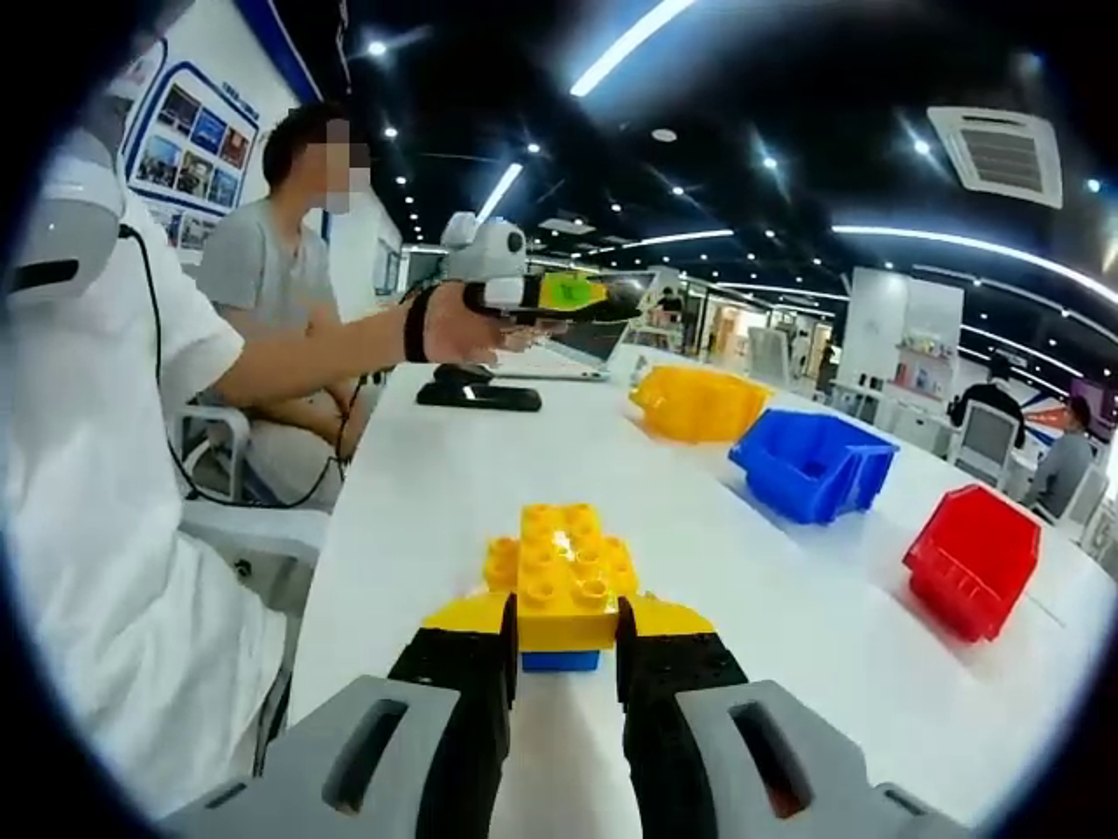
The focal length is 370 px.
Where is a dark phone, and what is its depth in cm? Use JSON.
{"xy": [444, 394], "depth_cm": 47.8}
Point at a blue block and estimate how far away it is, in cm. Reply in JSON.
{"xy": [537, 663], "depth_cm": 13.0}
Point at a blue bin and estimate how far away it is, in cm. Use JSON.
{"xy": [813, 467], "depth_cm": 36.1}
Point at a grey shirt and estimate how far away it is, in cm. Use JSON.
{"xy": [282, 284], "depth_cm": 54.7}
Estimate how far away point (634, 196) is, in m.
3.956
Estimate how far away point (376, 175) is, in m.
3.609
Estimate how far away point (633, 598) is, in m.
0.102
